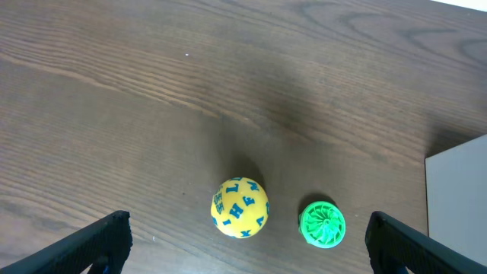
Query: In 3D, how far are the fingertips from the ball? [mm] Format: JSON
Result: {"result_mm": 161}
